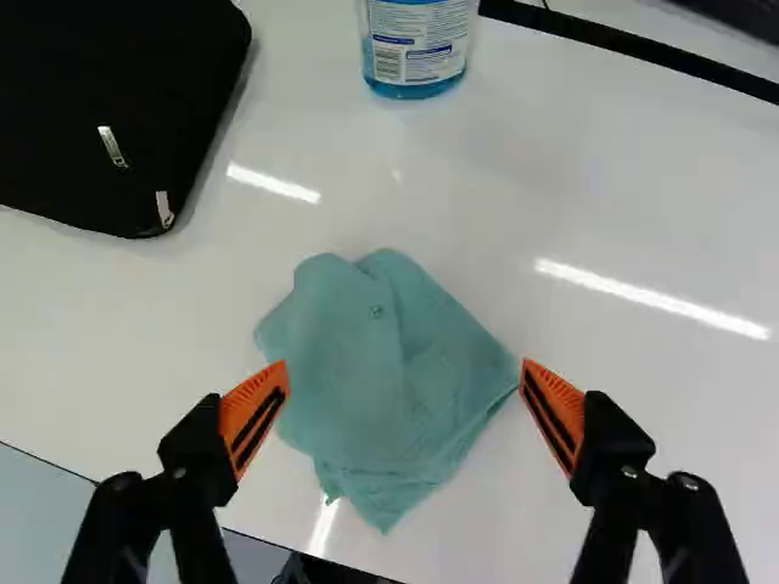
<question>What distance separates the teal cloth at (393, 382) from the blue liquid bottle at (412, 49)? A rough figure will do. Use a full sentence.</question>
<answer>As the crow flies, the teal cloth at (393, 382) to the blue liquid bottle at (412, 49) is 298 millimeters.</answer>
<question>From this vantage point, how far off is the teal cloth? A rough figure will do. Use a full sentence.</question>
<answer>The distance from the camera to the teal cloth is 236 millimeters.</answer>
